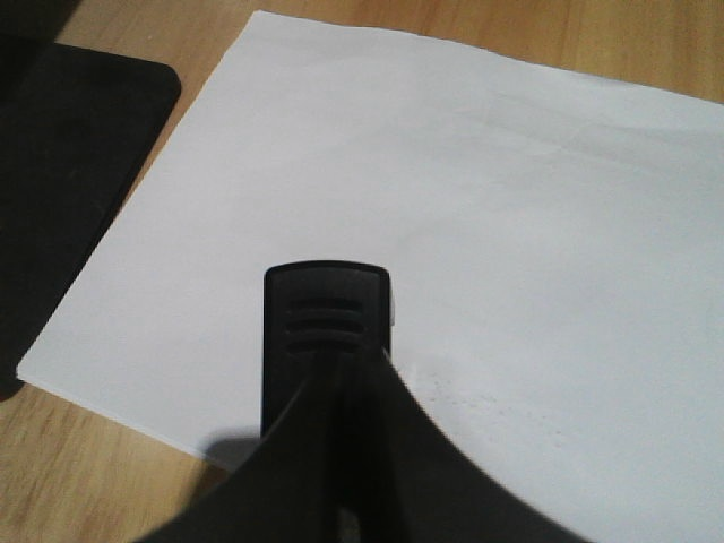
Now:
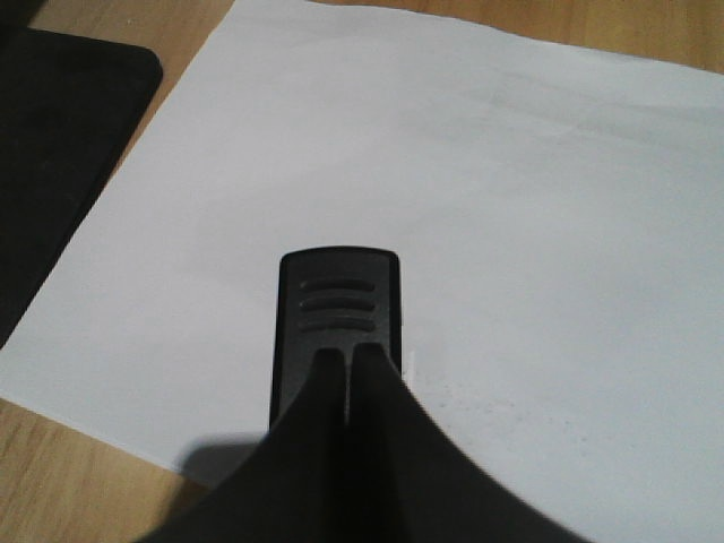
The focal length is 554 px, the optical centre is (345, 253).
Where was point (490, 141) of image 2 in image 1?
[484, 159]
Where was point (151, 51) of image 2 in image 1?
[169, 67]
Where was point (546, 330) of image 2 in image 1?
[529, 335]
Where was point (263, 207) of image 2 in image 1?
[273, 216]
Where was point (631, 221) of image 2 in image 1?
[610, 236]
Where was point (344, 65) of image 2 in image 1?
[350, 83]
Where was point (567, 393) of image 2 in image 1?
[545, 391]
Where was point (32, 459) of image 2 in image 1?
[65, 442]
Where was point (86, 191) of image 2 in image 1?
[113, 199]
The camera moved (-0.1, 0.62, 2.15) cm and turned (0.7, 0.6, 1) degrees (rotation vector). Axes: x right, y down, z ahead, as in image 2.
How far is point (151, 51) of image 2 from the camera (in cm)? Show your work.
Match in image 1: (169, 67)
Lens distortion: small
With the camera's turn undone = (169, 67) rotated by (-0.7, -0.6, -1) degrees = (160, 77)
Shift in y = 77 - 51 = 26 px
Pixels from centre = 77 - 253 = -176 px
Depth = (focal length * move down - pixels from centre * move ahead) / shift = (554 * 0.62 - (-176) * 2.15) / 26 = (343.48 - (-378.4)) / 26 = 721.88 / 26 = 27.8 cm
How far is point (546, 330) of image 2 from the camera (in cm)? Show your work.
Match in image 1: (529, 335)
Lens distortion: small
With the camera's turn undone = (529, 335) rotated by (-0.7, -0.6, -1) degrees = (524, 338)
Shift in x = 524 - 546 = -22 px
Pixels from centre = 524 - 345 = 179 px
Depth = (focal length * move right - pixels from centre * move ahead) / shift = (554 * (-0.1) - 179 * 2.15) / (-22) = (-55.4 - 384.85) / (-22) = -440.25 / (-22) = 20.0 cm
